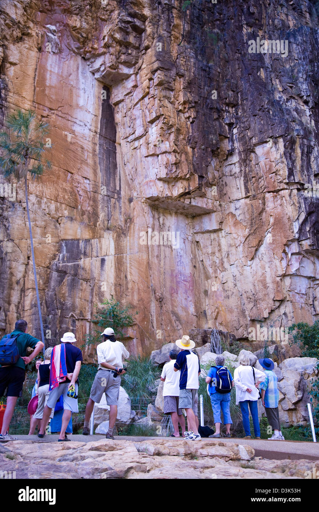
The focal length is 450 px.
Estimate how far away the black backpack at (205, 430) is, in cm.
831.2
